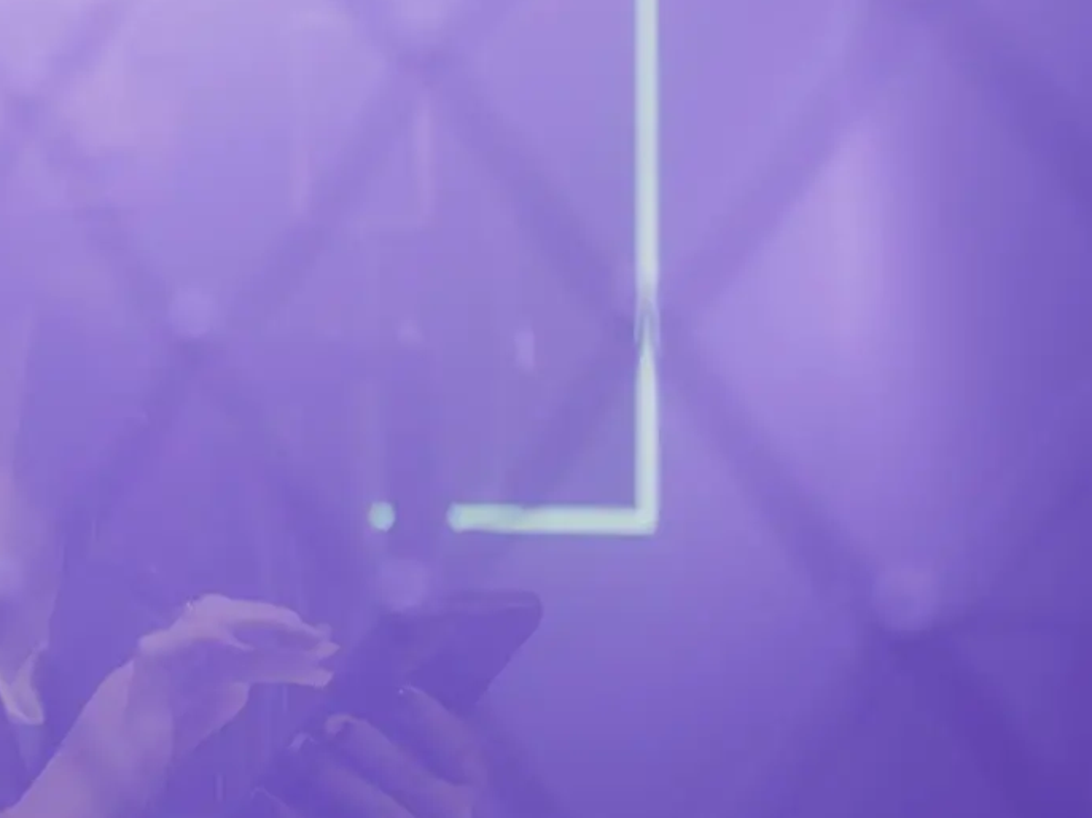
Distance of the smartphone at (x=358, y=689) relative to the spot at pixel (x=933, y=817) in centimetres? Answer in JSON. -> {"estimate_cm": 19.9}
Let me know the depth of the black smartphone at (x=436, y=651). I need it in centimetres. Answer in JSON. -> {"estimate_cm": 64.6}
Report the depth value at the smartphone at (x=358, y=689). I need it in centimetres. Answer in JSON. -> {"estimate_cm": 65.3}
